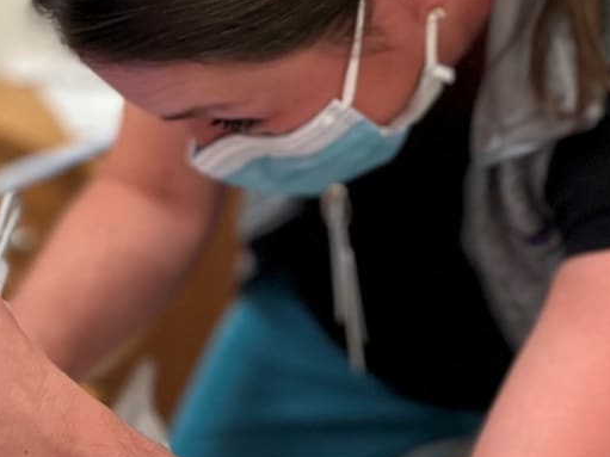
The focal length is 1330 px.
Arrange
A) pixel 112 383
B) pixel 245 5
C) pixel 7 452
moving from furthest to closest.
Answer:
pixel 112 383
pixel 245 5
pixel 7 452

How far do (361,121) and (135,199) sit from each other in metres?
0.28

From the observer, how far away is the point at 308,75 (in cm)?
70

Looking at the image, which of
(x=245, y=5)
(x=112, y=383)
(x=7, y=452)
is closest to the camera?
(x=7, y=452)

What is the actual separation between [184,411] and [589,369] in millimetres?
566

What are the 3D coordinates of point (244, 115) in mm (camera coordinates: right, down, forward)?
(-33, -61, 714)

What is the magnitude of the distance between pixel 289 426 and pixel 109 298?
0.82 feet

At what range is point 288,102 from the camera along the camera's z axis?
706 mm

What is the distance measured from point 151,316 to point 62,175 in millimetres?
814

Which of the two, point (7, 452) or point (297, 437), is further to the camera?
point (297, 437)

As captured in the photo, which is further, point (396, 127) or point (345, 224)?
point (345, 224)

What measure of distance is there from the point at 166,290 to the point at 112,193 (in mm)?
83

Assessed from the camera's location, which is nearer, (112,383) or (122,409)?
(122,409)

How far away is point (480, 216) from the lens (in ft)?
2.81

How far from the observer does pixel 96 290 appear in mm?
925

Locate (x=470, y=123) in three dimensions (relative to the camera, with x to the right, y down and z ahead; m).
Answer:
(0.11, -0.07, 0.88)

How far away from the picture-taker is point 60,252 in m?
0.94

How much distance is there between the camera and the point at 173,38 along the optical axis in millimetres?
640

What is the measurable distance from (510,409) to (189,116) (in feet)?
0.76

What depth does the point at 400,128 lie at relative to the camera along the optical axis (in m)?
0.77

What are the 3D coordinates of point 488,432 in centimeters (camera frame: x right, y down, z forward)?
(10, 11, 70)

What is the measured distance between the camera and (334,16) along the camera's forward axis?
677mm

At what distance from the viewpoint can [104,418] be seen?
1.79ft
